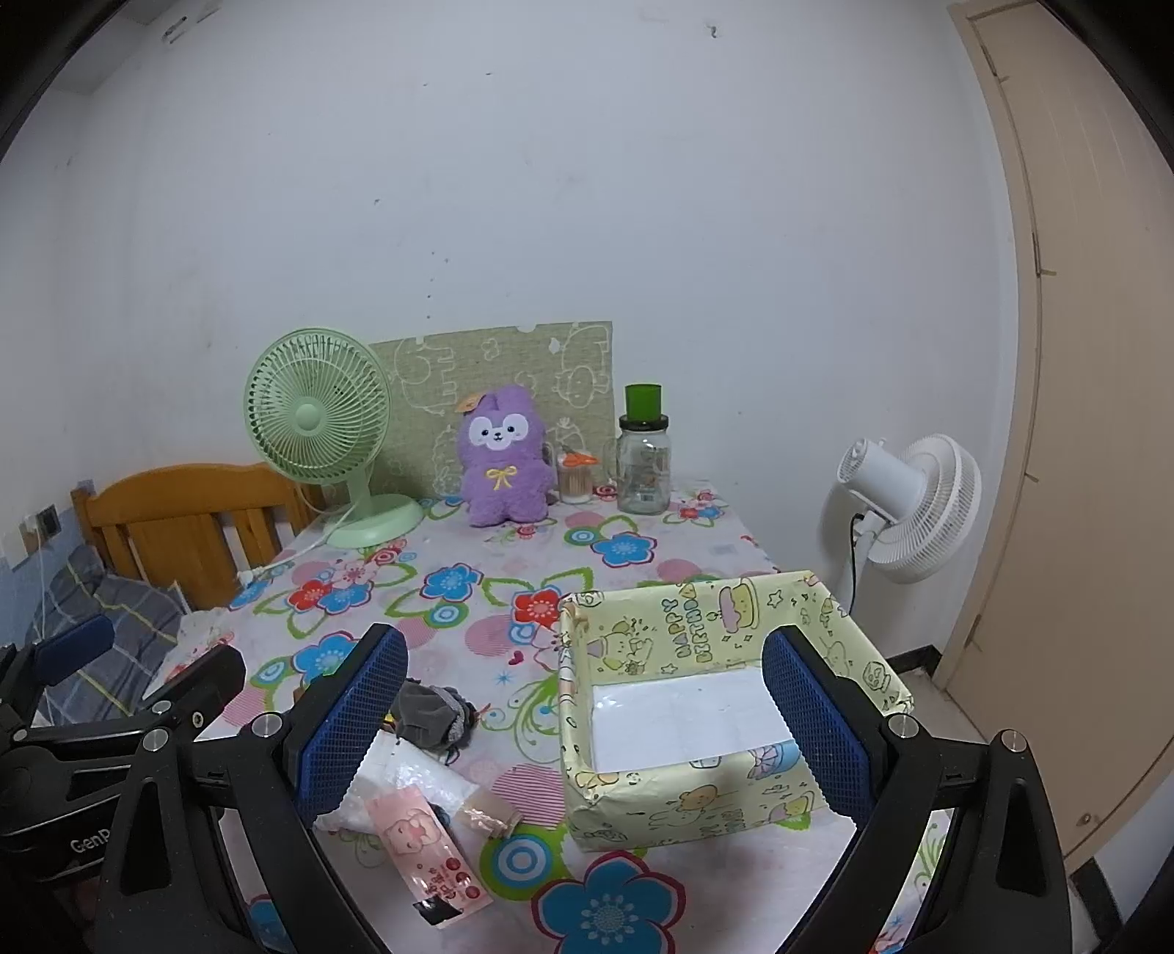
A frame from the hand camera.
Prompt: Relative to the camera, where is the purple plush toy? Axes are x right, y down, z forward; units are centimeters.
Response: [-10.9, -3.5, 64.6]

